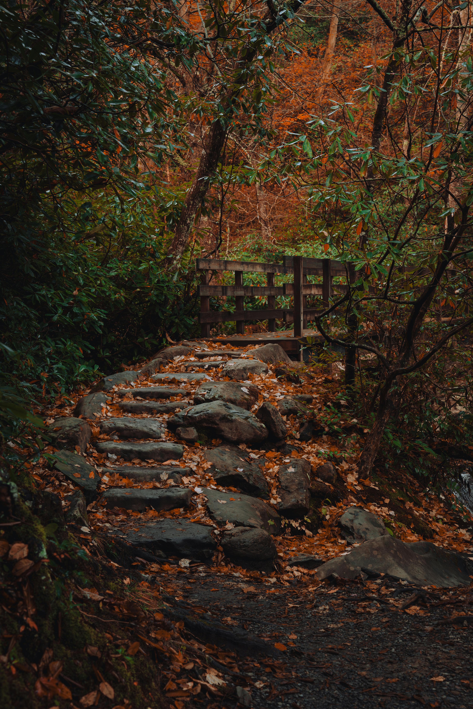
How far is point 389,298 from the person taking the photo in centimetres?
444

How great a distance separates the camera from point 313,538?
4727 millimetres

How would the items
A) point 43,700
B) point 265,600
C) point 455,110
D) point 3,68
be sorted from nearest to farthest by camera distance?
1. point 43,700
2. point 3,68
3. point 265,600
4. point 455,110

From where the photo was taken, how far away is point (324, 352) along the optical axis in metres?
7.20

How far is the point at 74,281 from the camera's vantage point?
591cm

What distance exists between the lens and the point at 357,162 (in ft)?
22.3

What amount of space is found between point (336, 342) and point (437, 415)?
6.17 feet

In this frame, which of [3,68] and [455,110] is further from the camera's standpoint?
[455,110]

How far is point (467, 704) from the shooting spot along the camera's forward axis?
2135 millimetres

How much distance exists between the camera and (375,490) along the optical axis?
559 cm

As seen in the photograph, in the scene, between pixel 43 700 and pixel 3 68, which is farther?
pixel 3 68

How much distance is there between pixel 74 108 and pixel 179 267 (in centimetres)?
520

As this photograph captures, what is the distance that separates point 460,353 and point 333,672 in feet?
14.3

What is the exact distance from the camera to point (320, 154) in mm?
4023

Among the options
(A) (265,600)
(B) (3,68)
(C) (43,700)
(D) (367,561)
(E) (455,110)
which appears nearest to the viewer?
(C) (43,700)

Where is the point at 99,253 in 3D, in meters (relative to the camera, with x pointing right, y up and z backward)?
(-2.02, 1.49, -7.43)

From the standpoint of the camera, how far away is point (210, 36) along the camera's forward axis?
5828 mm

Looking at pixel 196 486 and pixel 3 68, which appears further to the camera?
pixel 196 486

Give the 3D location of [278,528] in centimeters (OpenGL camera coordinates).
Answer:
(39, -161, -465)

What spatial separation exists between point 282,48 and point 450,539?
5.63m

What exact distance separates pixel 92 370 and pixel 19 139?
4143 mm

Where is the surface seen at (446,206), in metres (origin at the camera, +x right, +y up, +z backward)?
(1.78, 1.25, -4.26)

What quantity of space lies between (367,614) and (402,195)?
3697mm
